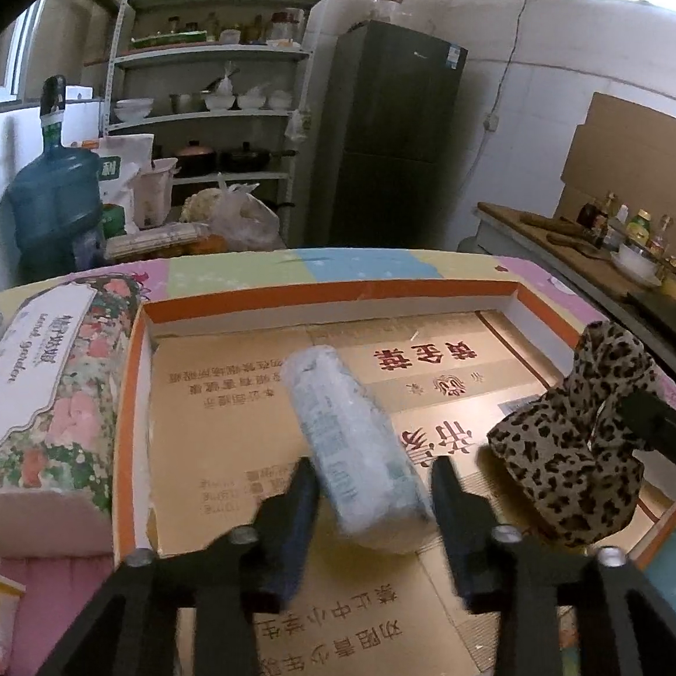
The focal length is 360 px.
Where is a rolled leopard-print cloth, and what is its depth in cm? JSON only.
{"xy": [568, 468], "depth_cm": 14.4}
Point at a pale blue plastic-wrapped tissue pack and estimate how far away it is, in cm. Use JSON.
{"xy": [346, 420], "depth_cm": 11.6}
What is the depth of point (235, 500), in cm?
13.7
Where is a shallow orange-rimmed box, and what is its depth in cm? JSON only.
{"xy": [322, 296], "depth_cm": 22.9}
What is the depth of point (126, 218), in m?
0.883
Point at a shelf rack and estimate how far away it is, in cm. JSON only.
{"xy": [218, 112], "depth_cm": 122.5}
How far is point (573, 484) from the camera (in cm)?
13.9
